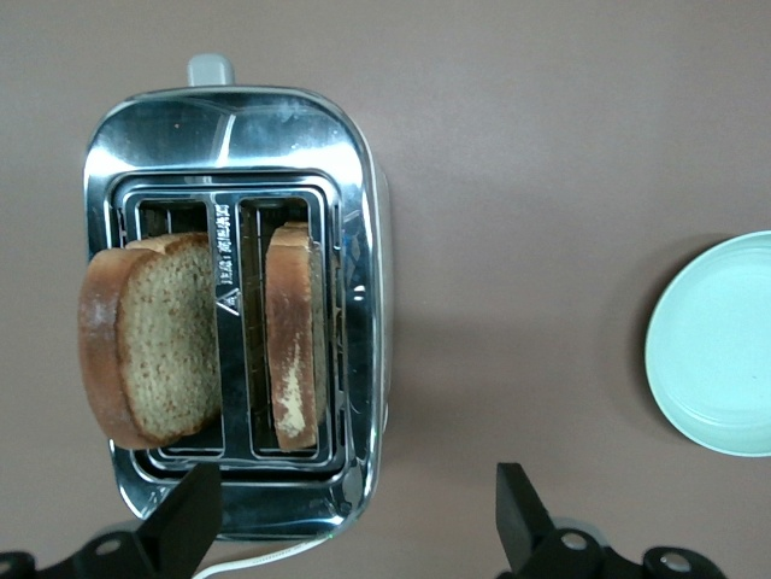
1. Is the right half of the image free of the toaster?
yes
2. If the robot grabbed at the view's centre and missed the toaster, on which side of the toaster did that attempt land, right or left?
right
